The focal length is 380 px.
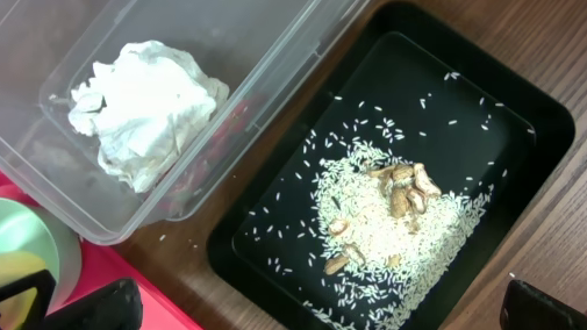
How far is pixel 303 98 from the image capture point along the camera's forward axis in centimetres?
34.1

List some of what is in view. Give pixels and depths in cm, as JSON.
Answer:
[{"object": "crumpled napkin", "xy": [143, 102], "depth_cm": 31.7}, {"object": "black tray", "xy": [534, 126], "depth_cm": 31.0}, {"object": "red scrap", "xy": [228, 126], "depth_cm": 27.4}]

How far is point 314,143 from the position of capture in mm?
337

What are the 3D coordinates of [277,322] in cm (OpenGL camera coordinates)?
(-1.4, -14.0, -33.8)

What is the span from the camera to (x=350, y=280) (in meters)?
0.327

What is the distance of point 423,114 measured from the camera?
325 mm

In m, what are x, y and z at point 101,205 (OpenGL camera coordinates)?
(-0.147, -0.031, -0.301)

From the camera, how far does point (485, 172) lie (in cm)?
31.6

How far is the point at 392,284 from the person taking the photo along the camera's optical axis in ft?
1.056

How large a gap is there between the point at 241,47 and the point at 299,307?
239 millimetres

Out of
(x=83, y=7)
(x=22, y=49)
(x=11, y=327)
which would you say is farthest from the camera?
(x=83, y=7)

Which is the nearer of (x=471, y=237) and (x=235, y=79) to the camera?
(x=471, y=237)

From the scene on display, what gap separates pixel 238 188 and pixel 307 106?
0.097m

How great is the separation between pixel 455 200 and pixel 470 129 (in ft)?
0.208

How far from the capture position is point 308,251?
333 millimetres

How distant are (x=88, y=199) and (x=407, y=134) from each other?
0.263 m

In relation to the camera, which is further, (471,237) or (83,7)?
(83,7)

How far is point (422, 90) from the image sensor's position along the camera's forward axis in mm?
326
